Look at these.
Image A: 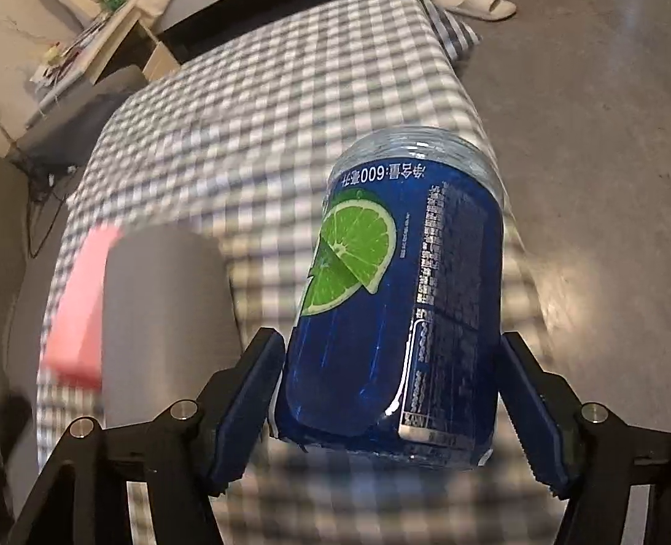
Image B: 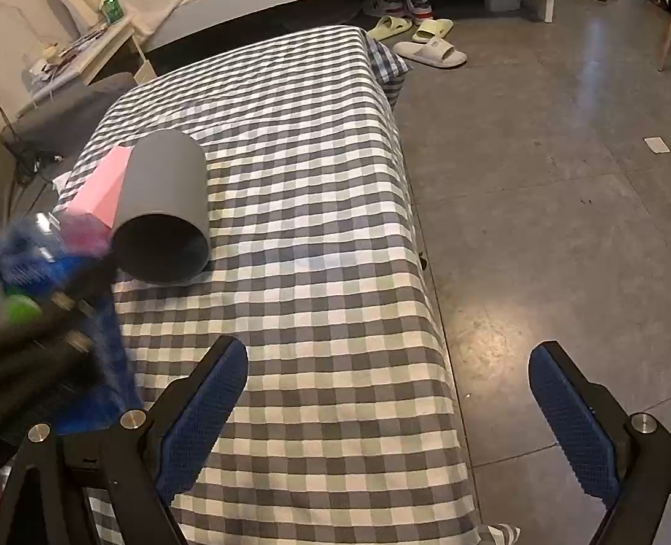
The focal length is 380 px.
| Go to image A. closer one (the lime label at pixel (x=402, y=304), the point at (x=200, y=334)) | The lime label at pixel (x=402, y=304). |
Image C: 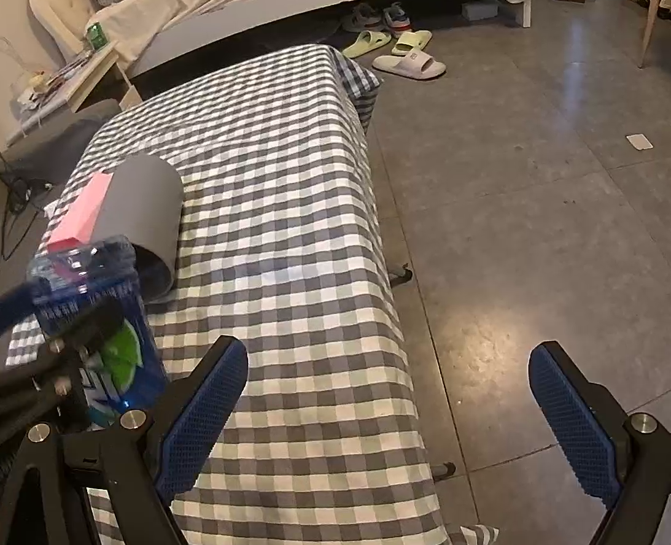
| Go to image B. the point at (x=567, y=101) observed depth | 0.959 metres. |
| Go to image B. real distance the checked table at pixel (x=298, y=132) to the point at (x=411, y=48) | 1.183 metres. |
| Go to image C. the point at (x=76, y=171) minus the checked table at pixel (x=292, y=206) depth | 0.150 metres. |
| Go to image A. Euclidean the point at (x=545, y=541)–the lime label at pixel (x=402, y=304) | 0.124 metres. |
